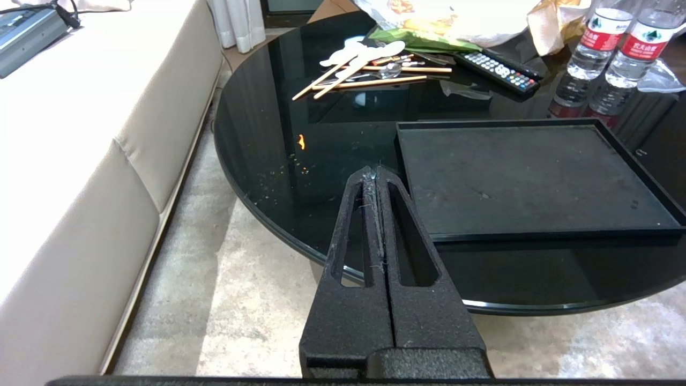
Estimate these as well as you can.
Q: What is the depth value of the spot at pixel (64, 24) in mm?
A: Along the camera's viewing axis, the spot at pixel (64, 24) is 915 millimetres out.
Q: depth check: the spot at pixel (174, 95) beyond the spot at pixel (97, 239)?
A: Yes.
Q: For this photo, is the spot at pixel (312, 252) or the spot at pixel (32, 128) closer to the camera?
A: The nearer to the camera, of the spot at pixel (312, 252) and the spot at pixel (32, 128), is the spot at pixel (312, 252).
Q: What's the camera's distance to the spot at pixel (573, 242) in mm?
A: The spot at pixel (573, 242) lies at roughly 451 millimetres from the camera.
